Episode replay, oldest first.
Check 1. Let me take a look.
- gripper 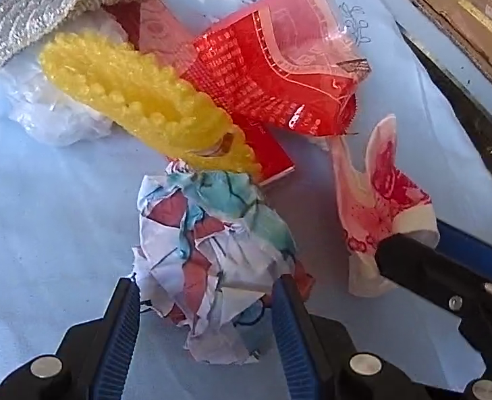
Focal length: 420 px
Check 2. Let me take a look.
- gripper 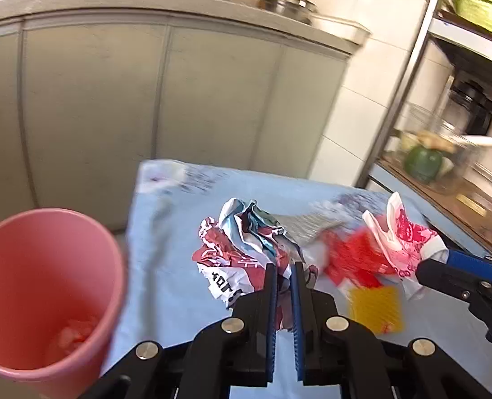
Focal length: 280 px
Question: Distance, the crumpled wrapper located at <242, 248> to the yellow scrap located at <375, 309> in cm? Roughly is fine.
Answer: 22

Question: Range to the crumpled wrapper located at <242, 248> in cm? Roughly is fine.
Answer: 13

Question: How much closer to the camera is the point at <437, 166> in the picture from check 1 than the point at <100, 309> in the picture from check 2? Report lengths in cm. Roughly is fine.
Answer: 9

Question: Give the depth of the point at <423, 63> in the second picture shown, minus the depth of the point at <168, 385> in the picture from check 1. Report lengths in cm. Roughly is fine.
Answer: 63

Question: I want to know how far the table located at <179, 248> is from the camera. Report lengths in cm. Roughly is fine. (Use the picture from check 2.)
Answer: 32

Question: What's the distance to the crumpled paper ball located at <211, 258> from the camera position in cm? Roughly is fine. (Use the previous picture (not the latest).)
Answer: 13

